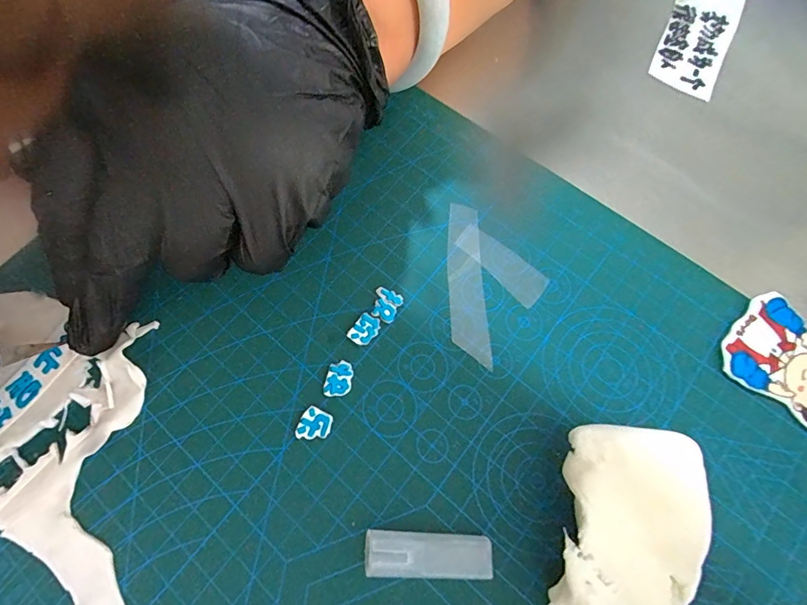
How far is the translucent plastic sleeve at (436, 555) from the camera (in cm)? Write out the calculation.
Edge pixels: (364, 554), (492, 556)
True size ≈ 4.1 cm
Apparent size = √((492 − 364)² + (556 − 554)²) = 128 px
Focal length ≈ 420 px
Distance from the camera = focal length × true size ÷ apparent size = 420 × 4.1 ÷ 128 = 13.5 cm
